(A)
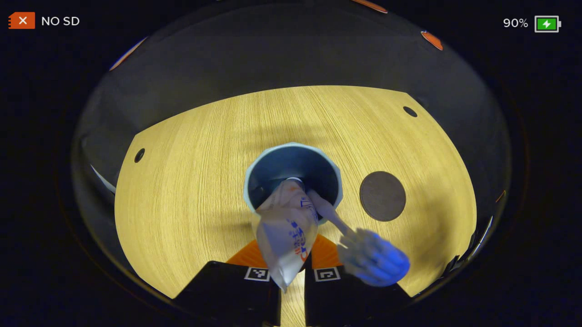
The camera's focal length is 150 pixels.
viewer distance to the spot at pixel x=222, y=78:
0.248 m
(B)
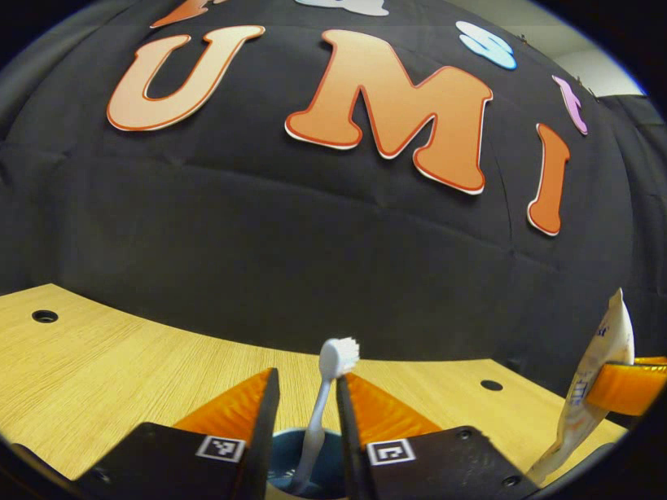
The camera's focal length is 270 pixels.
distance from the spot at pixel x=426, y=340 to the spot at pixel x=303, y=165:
0.444 m
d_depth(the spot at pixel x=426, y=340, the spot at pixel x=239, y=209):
0.113 m
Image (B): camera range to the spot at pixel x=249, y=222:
0.381 m
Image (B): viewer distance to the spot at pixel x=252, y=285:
0.402 m
